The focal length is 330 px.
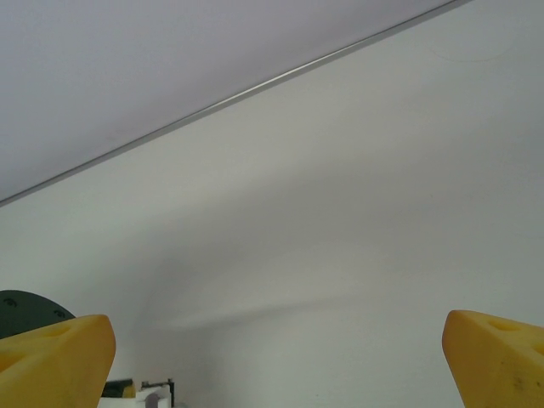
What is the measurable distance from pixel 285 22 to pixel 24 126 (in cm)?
44.8

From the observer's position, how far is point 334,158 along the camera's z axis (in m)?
0.364

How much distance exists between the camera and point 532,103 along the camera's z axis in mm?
301

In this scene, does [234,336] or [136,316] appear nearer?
[234,336]

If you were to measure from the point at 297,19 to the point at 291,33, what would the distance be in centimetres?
2.0

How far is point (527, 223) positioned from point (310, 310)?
18.5 centimetres

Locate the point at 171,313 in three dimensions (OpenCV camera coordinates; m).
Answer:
(-0.108, 0.116, 0.349)

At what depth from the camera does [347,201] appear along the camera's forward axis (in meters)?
0.330

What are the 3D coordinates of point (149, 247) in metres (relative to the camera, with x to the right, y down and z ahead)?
(-0.155, 0.055, 0.412)

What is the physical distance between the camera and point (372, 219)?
1.012 feet

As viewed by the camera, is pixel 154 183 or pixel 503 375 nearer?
pixel 503 375

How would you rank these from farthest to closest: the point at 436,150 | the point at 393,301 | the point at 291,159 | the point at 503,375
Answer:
the point at 291,159 > the point at 436,150 > the point at 393,301 > the point at 503,375

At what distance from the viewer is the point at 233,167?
42.3 centimetres

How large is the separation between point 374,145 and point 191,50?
292 mm

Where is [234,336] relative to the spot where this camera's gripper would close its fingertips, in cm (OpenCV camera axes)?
(-3.8, 8.7, 21.3)

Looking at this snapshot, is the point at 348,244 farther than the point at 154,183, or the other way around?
the point at 154,183

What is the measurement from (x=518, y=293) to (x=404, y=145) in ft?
0.539

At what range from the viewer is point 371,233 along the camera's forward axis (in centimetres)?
30.2

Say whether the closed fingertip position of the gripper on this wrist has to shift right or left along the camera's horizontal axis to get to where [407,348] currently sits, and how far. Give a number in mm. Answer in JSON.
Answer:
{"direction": "right", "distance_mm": 98}

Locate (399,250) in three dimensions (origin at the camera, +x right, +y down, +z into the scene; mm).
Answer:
(107, 40, 284)

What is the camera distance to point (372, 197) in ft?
1.049

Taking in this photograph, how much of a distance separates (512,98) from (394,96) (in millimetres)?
111

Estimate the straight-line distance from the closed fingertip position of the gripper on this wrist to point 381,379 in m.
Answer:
0.191

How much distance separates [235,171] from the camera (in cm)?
41.8

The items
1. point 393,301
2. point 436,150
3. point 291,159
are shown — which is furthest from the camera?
point 291,159

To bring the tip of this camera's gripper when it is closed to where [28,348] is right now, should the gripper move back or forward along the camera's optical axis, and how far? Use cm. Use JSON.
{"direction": "back", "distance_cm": 2.1}

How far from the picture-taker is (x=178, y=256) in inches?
15.20
